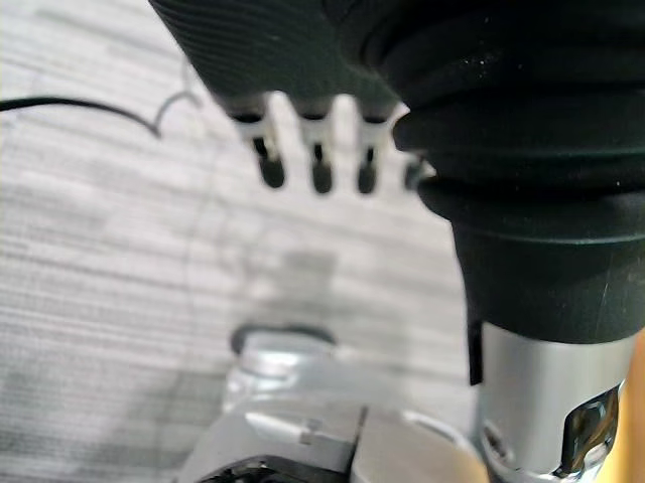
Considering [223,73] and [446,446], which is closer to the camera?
[223,73]

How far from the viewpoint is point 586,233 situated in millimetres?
52

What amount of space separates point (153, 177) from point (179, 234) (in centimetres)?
11.5

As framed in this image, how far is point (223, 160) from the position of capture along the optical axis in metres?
0.591

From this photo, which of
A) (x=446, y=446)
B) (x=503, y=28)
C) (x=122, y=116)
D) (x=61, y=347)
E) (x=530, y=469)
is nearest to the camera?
(x=503, y=28)

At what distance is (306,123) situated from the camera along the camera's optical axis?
0.483ft

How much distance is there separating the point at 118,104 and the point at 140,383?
0.493m

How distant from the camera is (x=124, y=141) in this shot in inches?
21.60

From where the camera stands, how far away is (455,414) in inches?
25.00

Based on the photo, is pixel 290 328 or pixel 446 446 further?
pixel 290 328

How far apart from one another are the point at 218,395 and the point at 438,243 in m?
0.541

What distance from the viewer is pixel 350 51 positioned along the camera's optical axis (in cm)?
7.1

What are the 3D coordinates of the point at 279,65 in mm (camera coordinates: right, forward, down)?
(-15, 90, -55)

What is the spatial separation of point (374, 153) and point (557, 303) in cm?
11.5

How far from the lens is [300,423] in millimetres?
138

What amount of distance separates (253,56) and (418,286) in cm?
62.8

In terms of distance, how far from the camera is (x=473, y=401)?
651 mm

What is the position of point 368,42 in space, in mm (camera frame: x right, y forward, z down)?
(8, 65, -44)

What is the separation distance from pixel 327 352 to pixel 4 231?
566 mm

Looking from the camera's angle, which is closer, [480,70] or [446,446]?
[480,70]

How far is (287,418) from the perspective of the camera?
0.463 feet

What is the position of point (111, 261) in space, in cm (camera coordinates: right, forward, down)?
(-36.9, 51.2, 1.7)

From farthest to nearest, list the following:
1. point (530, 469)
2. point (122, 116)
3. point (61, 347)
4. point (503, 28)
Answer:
point (122, 116) → point (61, 347) → point (530, 469) → point (503, 28)
